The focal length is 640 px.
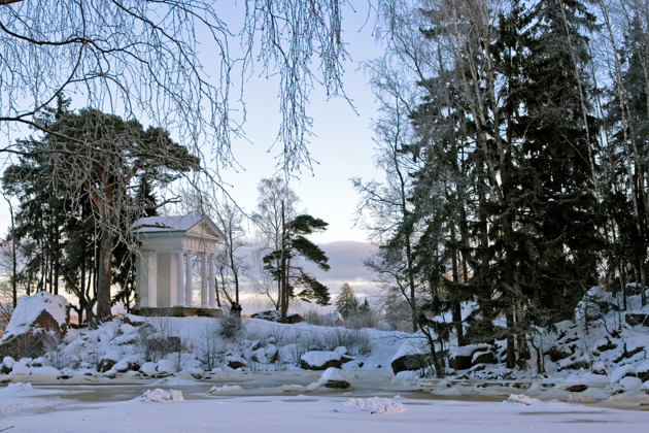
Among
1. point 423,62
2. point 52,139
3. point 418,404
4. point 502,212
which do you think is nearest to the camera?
point 52,139

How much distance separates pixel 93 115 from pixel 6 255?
103 ft

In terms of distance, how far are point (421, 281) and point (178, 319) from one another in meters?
13.4

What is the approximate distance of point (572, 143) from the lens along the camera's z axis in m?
20.6

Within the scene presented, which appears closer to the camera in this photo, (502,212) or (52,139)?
(52,139)

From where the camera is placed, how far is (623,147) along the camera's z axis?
2155 centimetres

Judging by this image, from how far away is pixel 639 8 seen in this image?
18.7 meters

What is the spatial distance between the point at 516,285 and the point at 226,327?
13.4 metres

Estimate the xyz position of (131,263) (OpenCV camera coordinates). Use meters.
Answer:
(-1.33, 0.32, 4.41)

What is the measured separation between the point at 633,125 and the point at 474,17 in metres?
6.46

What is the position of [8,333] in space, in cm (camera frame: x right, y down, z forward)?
(-1266, 469, 2566)

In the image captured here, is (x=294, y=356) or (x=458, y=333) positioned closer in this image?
(x=458, y=333)

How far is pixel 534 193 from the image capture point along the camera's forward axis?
56.2 feet

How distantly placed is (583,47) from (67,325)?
22.4 m

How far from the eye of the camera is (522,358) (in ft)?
56.8

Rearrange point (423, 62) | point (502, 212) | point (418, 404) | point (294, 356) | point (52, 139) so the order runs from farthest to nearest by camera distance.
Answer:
1. point (294, 356)
2. point (423, 62)
3. point (502, 212)
4. point (418, 404)
5. point (52, 139)

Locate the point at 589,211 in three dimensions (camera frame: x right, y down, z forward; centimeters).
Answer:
(746, -13, 1800)

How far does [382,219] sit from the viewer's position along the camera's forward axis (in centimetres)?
2400

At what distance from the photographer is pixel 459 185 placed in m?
19.4

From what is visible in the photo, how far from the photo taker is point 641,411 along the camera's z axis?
9766 mm

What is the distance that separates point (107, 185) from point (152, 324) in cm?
2275

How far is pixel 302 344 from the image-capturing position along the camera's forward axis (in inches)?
970

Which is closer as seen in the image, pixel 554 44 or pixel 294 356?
pixel 554 44
